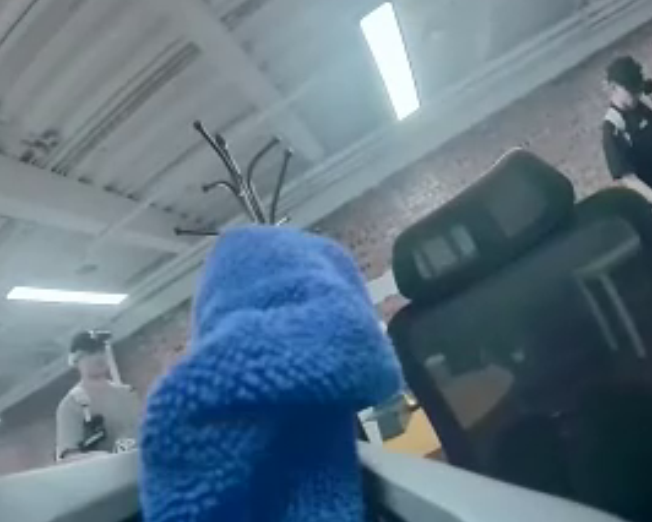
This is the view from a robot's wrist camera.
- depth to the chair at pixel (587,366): 52.7cm.
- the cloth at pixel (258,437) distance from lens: 6.7cm.
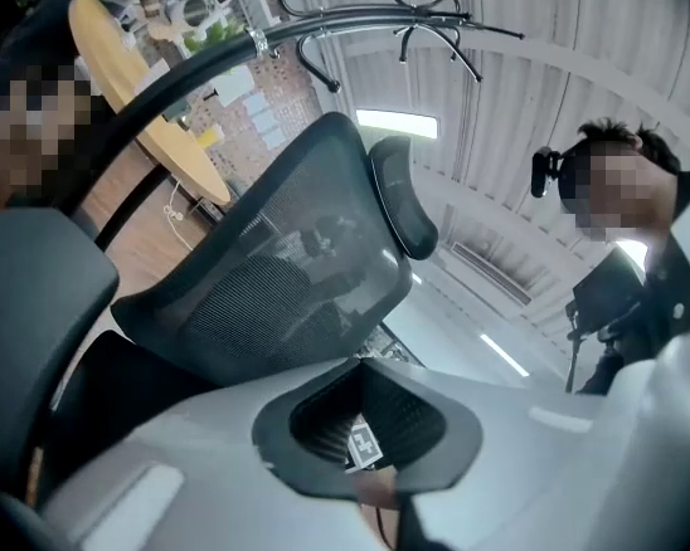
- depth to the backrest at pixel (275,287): 30.6cm.
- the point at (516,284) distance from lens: 196.5cm.
